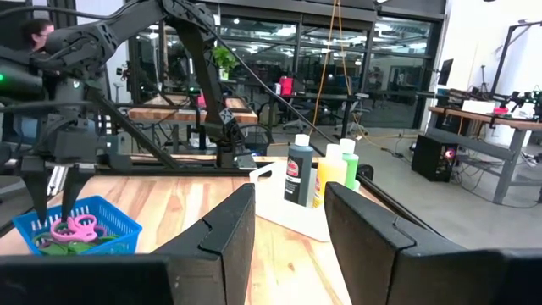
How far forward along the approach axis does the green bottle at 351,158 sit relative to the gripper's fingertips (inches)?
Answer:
14.8 in
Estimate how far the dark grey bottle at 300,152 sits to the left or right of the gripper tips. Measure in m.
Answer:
Right 0.048 m
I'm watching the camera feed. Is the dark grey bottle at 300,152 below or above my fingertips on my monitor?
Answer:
Above
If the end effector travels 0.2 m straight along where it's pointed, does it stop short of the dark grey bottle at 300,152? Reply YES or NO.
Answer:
YES
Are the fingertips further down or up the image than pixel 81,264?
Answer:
Up
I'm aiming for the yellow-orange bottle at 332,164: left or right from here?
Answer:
Right
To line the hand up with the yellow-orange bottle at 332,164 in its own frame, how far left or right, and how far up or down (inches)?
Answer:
Right 3.6 in, then down 4.8 in
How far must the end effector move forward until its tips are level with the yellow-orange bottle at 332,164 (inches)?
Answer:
12.7 in
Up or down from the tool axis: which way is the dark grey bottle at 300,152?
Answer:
Down
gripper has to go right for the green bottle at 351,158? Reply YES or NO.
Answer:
YES
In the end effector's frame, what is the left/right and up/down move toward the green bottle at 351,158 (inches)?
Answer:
Right 5.5 in, then down 5.2 in
